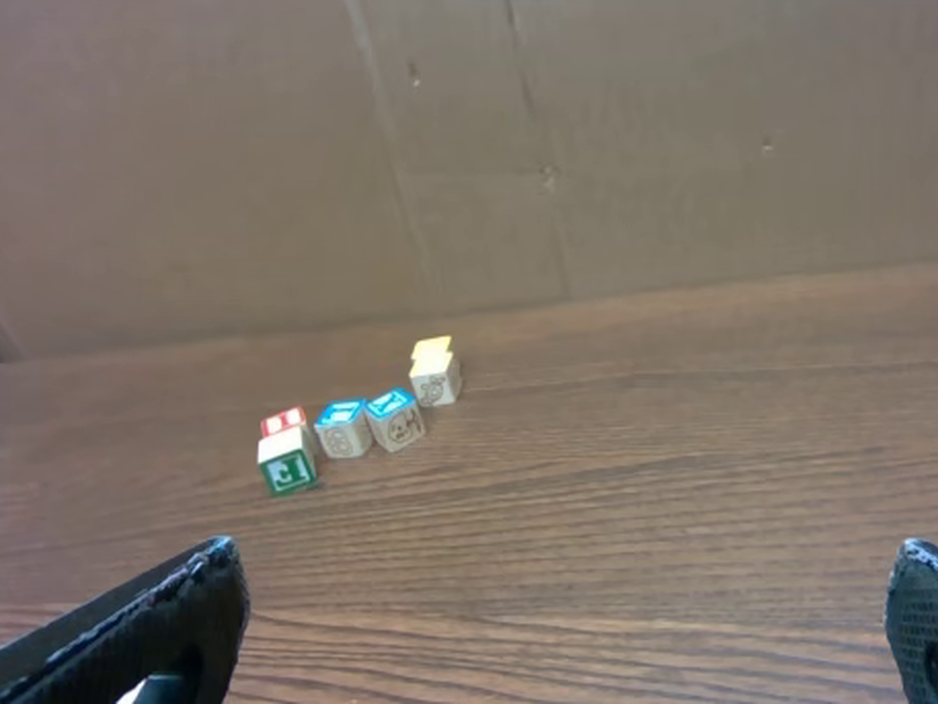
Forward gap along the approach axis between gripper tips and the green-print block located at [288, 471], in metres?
0.30 metres
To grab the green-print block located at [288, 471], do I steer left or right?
left
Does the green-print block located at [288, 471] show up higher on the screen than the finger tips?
yes
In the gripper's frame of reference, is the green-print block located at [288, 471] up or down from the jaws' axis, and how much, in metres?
0.20 metres down
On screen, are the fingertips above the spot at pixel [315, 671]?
yes
